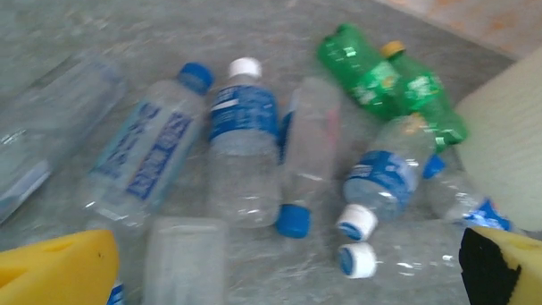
> Must the end effector translate rightward to align with the label at 241,106? True or false?
false
> How far forward, along the gripper's axis, is the label at 241,106 from the tips of the jaws?
21.4 centimeters
